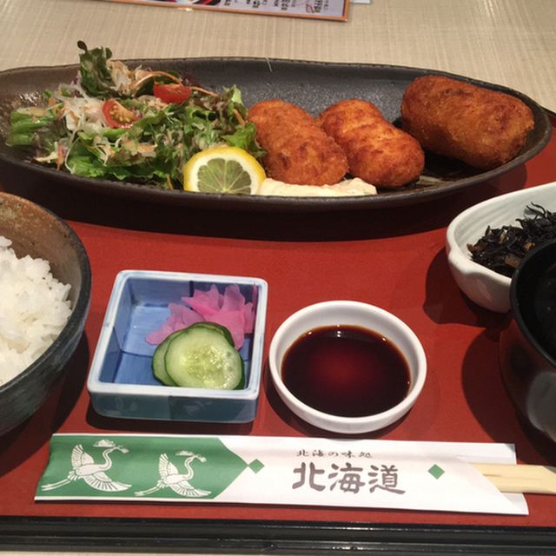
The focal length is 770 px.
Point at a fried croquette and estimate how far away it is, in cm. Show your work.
Pixel: (466, 121)
Edges: (401, 103), (526, 136)
Span in the image = √((526 − 401)² + (136 − 103)²) = 129 px
Physical span ≈ 7.5 cm
Distance from the camera = focal length × physical span / span in the image = 770 × 7.5 / 129 = 44.8 cm
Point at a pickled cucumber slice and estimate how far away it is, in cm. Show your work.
Pixel: (203, 360)
Edges: (161, 344), (244, 373)
Span in the image = √((244 − 161)² + (373 − 344)²) = 88 px
Physical span ≈ 3.9 cm
Distance from the camera = focal length × physical span / span in the image = 770 × 3.9 / 88 = 34.1 cm
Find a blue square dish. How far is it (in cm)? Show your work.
Pixel: (135, 354)
Edges: (95, 350), (261, 355)
Span in the image = √((261 − 95)² + (355 − 350)²) = 166 px
Physical span ≈ 7.5 cm
Distance from the camera = focal length × physical span / span in the image = 770 × 7.5 / 166 = 34.8 cm
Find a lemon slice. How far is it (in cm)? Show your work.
Pixel: (223, 171)
Edges: (183, 171), (264, 172)
Span in the image = √((264 − 183)² + (172 − 171)²) = 81 px
Physical span ≈ 4.5 cm
Distance from the camera = focal length × physical span / span in the image = 770 × 4.5 / 81 = 42.8 cm
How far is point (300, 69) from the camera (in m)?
0.498
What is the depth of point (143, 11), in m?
0.617
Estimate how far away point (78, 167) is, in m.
0.437
